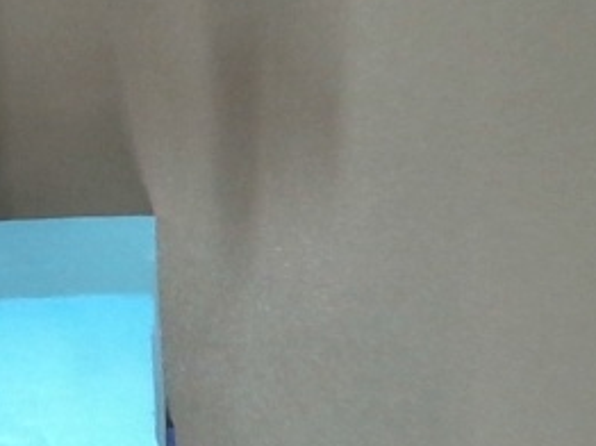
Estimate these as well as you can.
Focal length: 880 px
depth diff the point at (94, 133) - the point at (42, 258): 0.028 m
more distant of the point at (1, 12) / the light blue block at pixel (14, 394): The point at (1, 12)
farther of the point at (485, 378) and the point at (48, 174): The point at (485, 378)
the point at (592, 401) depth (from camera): 0.251 m
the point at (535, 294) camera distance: 0.240 m
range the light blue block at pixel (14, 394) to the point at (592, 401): 0.159 m
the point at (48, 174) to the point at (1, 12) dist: 0.040 m
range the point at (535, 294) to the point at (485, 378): 0.026 m
